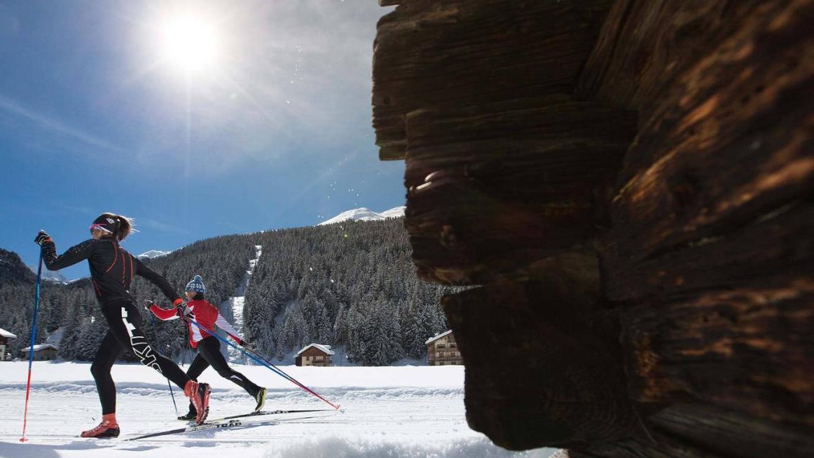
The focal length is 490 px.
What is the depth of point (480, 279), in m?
1.411
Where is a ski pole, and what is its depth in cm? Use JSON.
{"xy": [31, 344], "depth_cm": 367.7}
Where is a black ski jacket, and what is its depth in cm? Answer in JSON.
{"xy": [106, 268], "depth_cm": 317.8}
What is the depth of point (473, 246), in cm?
133.2
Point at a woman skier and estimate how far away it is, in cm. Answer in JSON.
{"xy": [120, 314], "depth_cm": 323.0}
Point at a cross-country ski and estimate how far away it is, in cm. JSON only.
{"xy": [237, 421], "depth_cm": 364.5}
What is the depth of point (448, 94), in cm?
148.4
